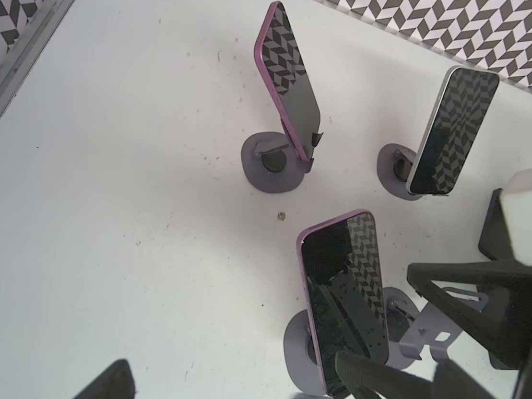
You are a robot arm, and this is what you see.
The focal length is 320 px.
Should the hand be moved left or right to match up with the grey round-based stand at (393, 157)? -> right
What left-right and up-down translation of the end effector aligns it with the purple-edged phone at (278, 61), leaving depth alone (cm)? Positive means left and down. -> -0.9, -5.0
Still short of the grey round-based stand at (393, 157) after the jaws advance 20 cm straight ahead? True or false? -> true
How far does the arm still need to advance before the fingertips are even with the purple-edged phone at (278, 61) (cm)? -> 26.0
